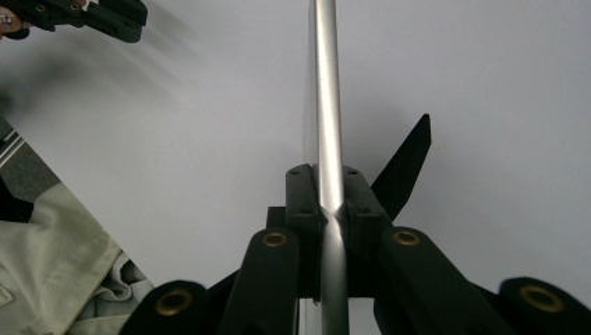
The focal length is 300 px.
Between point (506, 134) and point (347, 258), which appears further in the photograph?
point (506, 134)

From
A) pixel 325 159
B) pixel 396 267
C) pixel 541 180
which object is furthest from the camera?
pixel 541 180

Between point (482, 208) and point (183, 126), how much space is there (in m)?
0.279

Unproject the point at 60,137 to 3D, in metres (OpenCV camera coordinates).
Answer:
(-0.255, -0.032, 0.327)

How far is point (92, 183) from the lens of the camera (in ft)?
1.011

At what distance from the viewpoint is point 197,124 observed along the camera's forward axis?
0.987 feet

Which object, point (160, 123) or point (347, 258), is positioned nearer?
point (347, 258)

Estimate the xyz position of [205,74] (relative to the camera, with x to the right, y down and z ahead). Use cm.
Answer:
(-9.2, -9.5, 31.2)

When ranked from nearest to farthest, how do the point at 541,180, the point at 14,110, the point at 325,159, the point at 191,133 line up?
1. the point at 325,159
2. the point at 541,180
3. the point at 191,133
4. the point at 14,110

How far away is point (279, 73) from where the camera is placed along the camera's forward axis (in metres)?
0.297

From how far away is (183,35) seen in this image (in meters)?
0.327

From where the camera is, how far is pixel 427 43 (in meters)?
0.276

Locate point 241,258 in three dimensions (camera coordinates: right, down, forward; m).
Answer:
(-0.047, 0.080, 0.265)

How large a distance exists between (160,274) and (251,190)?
11.3 centimetres

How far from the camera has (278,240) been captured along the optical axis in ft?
0.237

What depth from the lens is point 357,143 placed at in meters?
0.268

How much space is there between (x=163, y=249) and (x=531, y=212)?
0.311 m

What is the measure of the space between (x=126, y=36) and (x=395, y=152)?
255mm

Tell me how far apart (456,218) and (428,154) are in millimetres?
56

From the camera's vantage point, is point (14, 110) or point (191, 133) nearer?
point (191, 133)

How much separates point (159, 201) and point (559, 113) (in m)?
0.357

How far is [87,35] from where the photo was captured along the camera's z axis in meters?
0.350

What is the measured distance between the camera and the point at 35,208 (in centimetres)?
36.2
